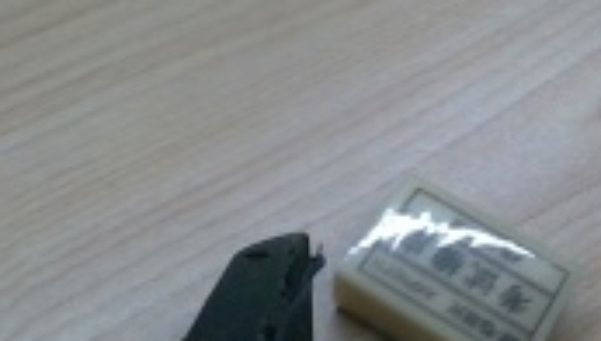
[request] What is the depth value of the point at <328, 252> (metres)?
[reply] 0.13 metres.
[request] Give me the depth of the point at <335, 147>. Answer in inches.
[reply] Looks like 6 inches.
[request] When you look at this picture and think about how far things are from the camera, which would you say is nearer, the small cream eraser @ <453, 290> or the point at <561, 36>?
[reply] Should be the small cream eraser @ <453, 290>.
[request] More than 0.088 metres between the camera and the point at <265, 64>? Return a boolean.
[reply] true
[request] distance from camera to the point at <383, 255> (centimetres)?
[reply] Looks like 11 centimetres.
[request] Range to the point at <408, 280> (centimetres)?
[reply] Estimated at 11 centimetres.
